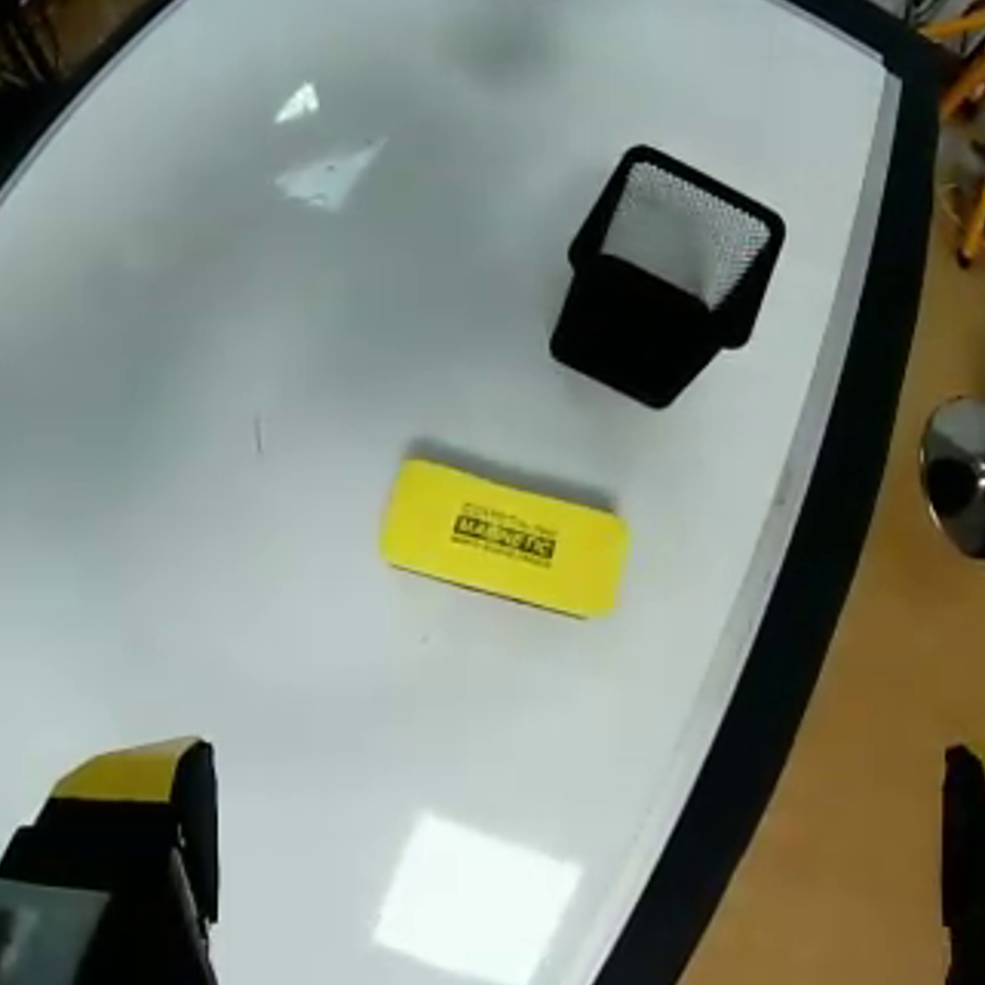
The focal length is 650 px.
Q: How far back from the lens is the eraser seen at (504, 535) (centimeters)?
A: ~28.5 cm
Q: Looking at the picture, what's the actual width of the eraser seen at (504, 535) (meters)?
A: ~0.048 m
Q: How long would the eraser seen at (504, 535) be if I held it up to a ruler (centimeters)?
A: ~10.9 cm
